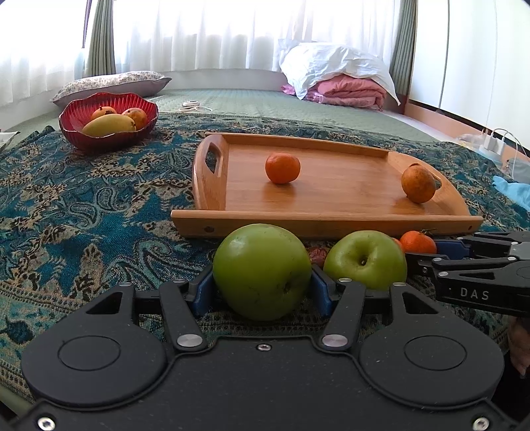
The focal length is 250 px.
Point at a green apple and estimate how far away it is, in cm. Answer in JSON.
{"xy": [262, 265], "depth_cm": 11.5}
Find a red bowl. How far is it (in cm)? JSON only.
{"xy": [76, 114], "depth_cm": 37.7}
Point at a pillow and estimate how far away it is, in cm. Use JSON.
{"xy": [142, 83], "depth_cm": 107.6}
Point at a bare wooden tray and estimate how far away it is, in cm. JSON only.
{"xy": [346, 189], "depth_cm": 30.1}
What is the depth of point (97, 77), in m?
0.986
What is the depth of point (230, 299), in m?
0.120
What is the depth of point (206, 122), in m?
0.563
